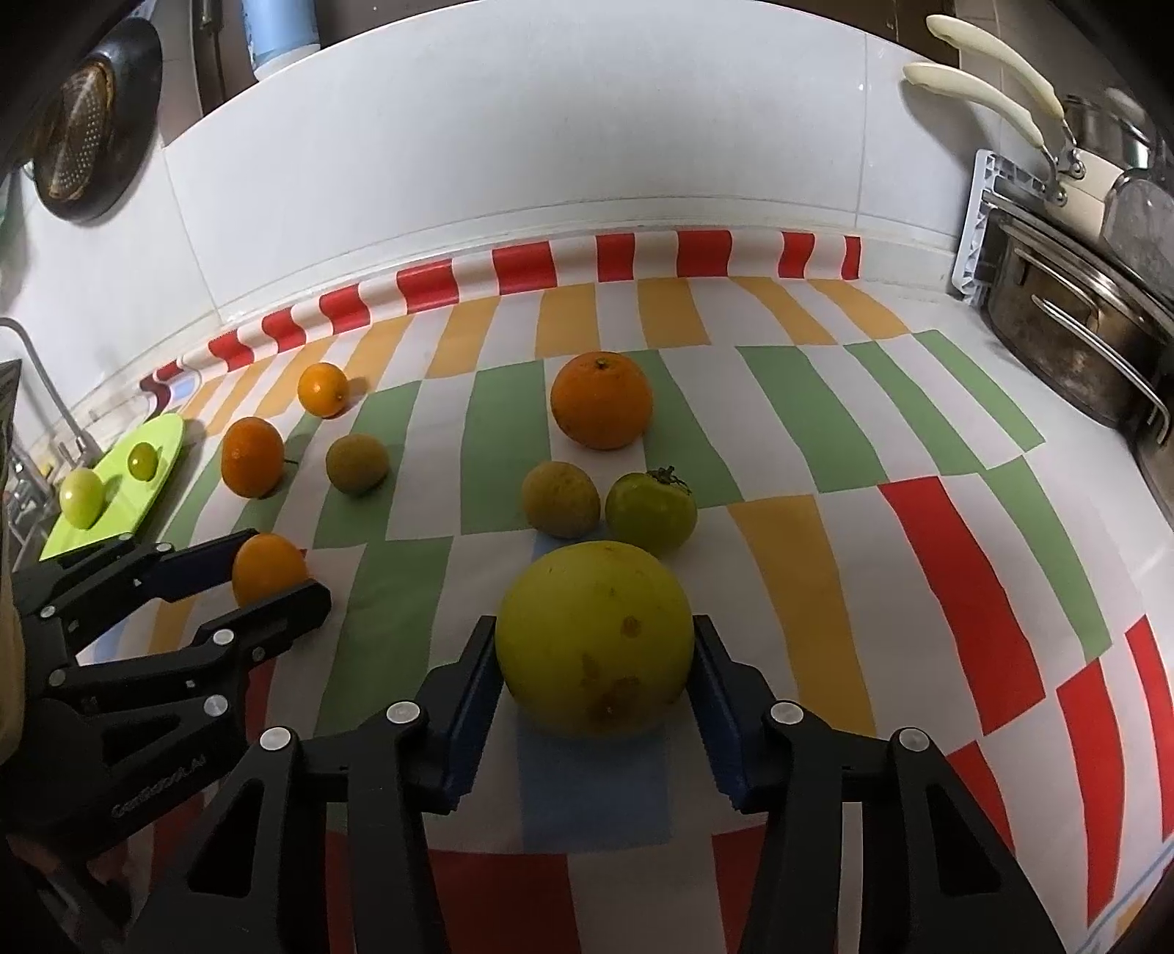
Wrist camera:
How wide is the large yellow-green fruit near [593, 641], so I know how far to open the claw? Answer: 4.3 centimeters.
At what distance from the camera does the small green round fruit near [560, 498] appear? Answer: 14.6 centimeters.
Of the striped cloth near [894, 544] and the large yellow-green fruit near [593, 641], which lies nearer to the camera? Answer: The large yellow-green fruit.
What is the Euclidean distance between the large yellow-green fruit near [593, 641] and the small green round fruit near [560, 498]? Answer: 6.9 centimeters.
